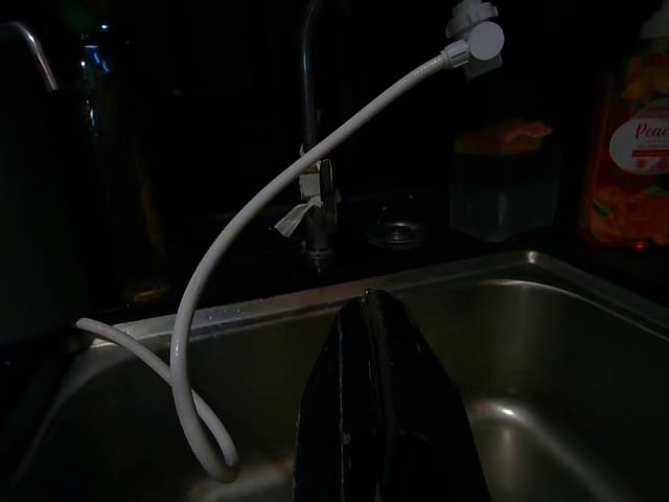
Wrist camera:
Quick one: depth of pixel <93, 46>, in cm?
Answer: 36.3
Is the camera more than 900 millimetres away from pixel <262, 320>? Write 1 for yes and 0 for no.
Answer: 0
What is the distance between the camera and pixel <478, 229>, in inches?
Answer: 21.1
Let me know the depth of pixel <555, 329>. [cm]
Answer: 46.6
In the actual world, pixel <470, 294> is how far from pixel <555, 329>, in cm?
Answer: 9.8
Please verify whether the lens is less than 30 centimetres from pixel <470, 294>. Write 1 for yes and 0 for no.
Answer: 0
